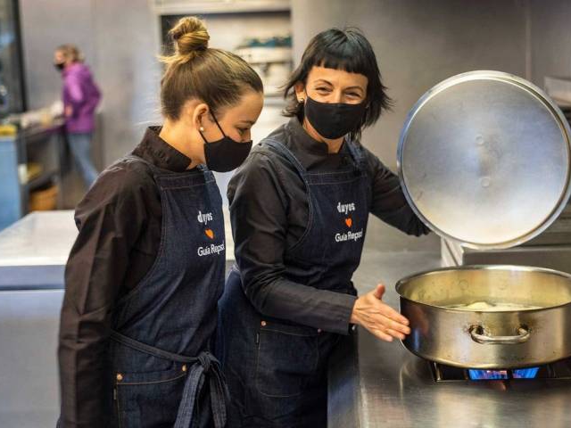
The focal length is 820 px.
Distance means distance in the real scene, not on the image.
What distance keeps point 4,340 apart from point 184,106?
1.09 m

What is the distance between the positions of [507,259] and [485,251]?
0.06m

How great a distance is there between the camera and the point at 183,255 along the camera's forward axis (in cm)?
151

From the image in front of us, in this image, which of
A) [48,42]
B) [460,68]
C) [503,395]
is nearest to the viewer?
[503,395]

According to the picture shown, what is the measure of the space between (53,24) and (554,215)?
21.8 ft

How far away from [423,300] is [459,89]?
44 centimetres

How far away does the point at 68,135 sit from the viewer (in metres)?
7.26

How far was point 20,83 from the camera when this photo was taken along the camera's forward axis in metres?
7.55

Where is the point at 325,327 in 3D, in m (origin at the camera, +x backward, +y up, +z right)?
(-1.57, -0.22, 0.08)

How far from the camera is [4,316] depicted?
225 cm

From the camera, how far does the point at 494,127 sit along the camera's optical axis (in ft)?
5.49

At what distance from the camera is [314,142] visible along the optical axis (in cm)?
173

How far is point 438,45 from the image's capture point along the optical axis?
2529 mm

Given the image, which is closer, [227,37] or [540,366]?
[540,366]

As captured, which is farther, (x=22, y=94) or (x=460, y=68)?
(x=22, y=94)

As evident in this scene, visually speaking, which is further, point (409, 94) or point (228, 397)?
point (409, 94)

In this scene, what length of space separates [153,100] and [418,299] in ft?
2.20

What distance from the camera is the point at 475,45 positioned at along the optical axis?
253cm

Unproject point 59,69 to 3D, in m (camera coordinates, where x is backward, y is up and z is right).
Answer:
(-7.13, 1.25, -1.96)

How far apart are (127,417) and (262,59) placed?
4.69 meters

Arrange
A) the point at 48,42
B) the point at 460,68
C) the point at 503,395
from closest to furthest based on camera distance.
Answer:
the point at 503,395 → the point at 460,68 → the point at 48,42

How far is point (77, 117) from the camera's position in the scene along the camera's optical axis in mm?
7055

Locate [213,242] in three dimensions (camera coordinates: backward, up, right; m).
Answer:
(-1.58, -0.06, -0.14)
